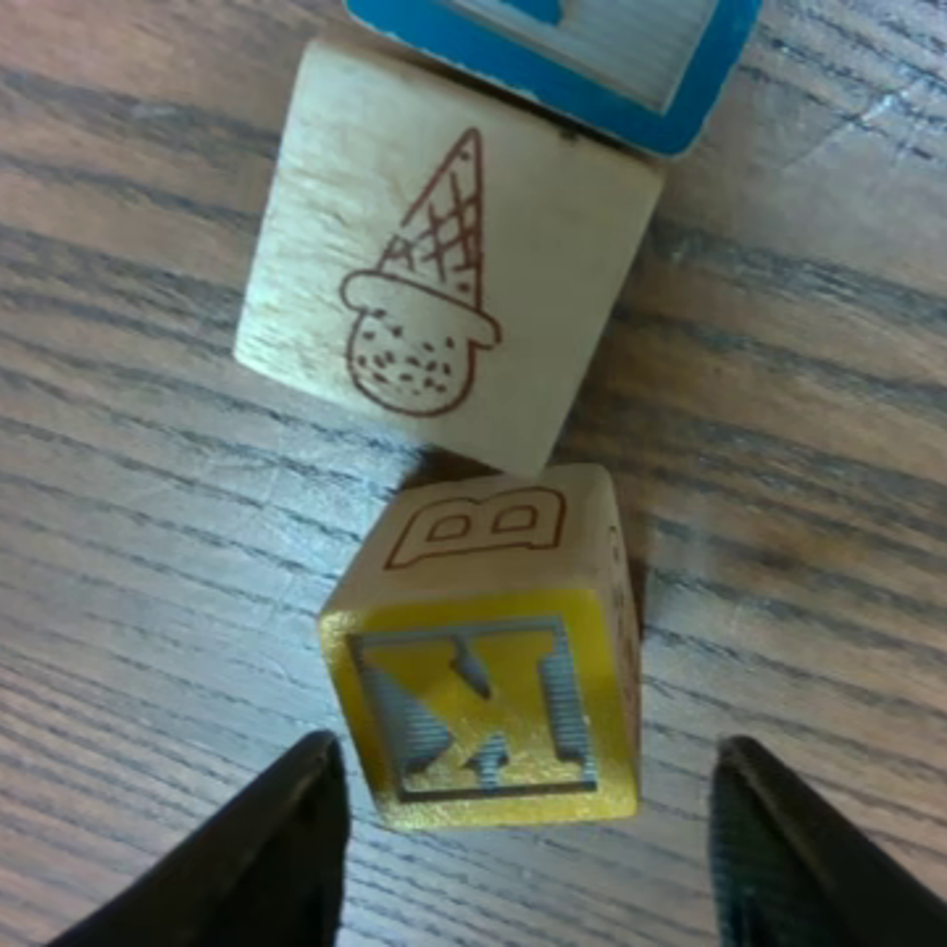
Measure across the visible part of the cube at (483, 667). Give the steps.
True size ~ 4.0 cm
Edge pixels: (456, 485), (507, 820)
Size in pixels = sqrt((507 - 456)**2 + (820 - 485)**2) = 339 px
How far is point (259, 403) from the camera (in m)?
0.11
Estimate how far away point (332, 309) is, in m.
0.07
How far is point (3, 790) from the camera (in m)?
0.15
